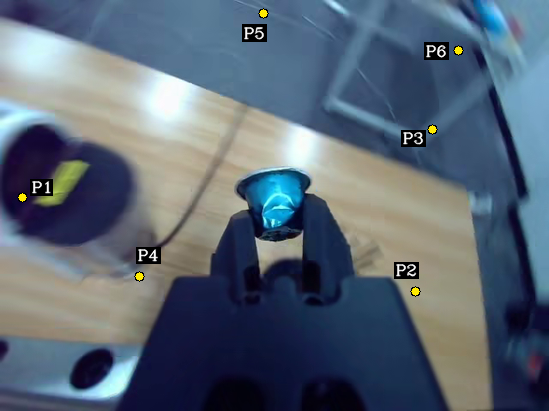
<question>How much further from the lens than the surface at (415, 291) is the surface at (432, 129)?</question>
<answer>Approximately 123.4 centimetres</answer>
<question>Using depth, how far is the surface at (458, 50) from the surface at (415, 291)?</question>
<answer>Approximately 358.6 centimetres</answer>
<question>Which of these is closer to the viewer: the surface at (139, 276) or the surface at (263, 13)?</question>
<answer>The surface at (139, 276)</answer>
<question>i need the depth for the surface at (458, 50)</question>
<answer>Approximately 283.6 centimetres</answer>
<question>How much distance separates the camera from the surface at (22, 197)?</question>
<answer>Approximately 20.1 centimetres</answer>
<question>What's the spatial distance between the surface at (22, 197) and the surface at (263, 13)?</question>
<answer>Approximately 249.7 centimetres</answer>
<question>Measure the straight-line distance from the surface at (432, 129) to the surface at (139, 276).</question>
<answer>Approximately 194.1 centimetres</answer>
